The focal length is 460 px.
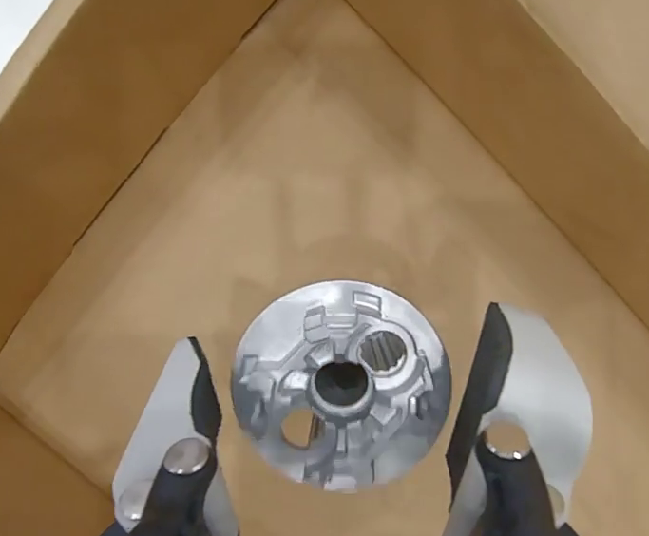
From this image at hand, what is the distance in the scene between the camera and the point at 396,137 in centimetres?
16.5

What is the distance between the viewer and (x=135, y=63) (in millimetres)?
130

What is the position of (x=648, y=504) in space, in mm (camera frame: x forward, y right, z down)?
(171, 137, 101)

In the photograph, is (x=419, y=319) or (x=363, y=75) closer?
(x=419, y=319)

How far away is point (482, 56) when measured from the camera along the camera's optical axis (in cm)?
11.7

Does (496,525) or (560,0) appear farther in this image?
(560,0)

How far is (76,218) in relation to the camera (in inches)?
6.45

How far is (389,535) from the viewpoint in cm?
18.4

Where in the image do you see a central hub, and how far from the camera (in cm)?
(339, 393), 11.1 cm

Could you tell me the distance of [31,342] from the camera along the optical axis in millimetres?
186

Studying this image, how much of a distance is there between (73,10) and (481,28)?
0.089 m

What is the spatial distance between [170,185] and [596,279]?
0.529 feet

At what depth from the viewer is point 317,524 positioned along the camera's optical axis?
7.32 inches

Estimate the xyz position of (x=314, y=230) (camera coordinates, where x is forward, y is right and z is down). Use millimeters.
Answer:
(172, -4, -12)

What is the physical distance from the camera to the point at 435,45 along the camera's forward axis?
5.20 inches

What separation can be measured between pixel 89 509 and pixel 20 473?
0.099 ft

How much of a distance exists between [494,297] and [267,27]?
12.5cm
